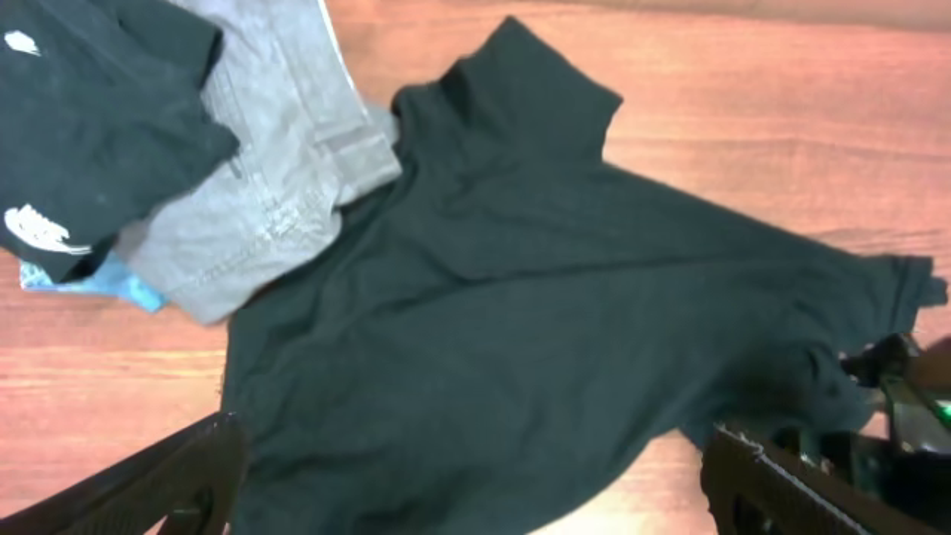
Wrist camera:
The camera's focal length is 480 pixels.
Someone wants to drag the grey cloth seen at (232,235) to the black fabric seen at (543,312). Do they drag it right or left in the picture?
right
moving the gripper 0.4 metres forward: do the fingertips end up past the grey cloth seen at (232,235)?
Yes.
